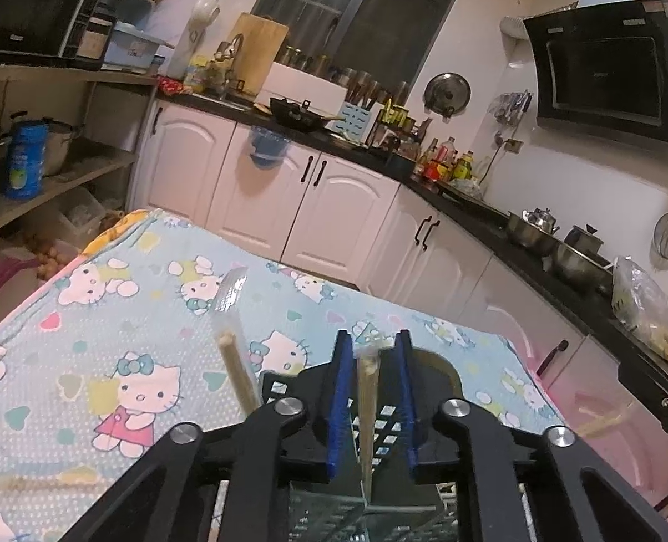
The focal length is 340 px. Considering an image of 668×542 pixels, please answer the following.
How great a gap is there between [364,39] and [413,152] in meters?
0.82

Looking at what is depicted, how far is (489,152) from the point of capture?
5.957ft

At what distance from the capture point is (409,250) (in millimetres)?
1340

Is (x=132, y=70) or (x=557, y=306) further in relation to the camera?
(x=132, y=70)

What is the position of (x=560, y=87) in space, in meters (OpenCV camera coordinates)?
(1.019, -0.851, 1.153)

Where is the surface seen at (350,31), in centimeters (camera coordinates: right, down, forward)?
(6.1, -150.8, 178.1)

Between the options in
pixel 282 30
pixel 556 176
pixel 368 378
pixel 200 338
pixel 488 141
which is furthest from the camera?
pixel 488 141

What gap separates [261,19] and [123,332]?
197.4 cm

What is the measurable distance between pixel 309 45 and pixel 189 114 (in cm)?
98.9

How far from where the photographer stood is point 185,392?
285 millimetres

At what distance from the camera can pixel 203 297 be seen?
16.80 inches

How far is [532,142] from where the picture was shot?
1.49 m

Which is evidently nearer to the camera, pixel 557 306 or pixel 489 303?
pixel 557 306

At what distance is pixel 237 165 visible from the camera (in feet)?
4.75

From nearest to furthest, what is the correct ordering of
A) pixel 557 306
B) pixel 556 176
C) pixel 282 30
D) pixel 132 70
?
pixel 557 306 < pixel 132 70 < pixel 556 176 < pixel 282 30

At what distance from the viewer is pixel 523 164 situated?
5.029 feet

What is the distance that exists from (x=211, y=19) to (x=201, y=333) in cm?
181.7

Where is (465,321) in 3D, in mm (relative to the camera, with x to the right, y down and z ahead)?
(364, 142, 897)

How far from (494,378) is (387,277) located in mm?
968

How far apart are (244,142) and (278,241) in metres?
0.51

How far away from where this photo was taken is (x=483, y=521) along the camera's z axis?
42mm

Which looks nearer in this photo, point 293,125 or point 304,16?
point 293,125

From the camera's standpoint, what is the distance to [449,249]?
1.07 meters
